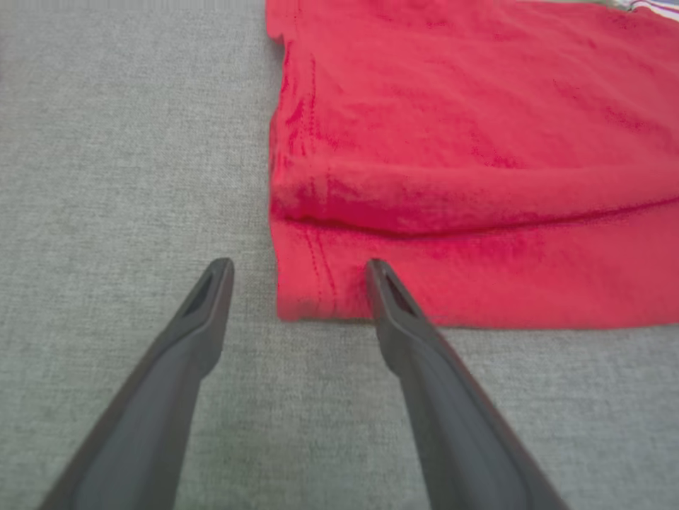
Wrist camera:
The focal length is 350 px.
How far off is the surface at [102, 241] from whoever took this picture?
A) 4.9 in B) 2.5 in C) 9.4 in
A
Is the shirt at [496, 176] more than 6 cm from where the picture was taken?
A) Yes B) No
A
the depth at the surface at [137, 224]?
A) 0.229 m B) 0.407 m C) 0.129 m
C
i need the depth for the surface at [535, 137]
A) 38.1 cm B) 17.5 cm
B
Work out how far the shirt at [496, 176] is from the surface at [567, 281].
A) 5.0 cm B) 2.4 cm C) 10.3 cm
A
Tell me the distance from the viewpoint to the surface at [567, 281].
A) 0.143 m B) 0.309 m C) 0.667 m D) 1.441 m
A
